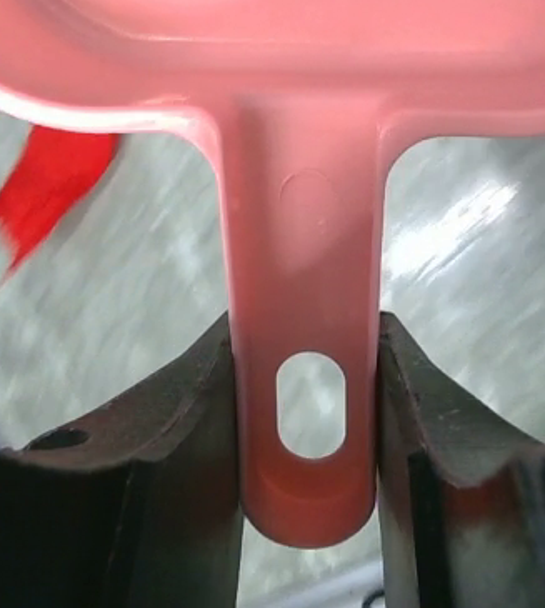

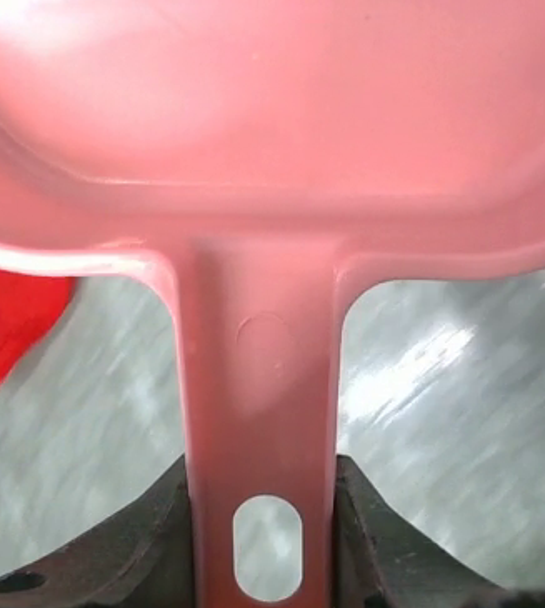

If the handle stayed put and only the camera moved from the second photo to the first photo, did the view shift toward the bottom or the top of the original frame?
The bottom.

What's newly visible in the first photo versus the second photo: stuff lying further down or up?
Down.

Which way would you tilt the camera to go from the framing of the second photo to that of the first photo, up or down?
Down.

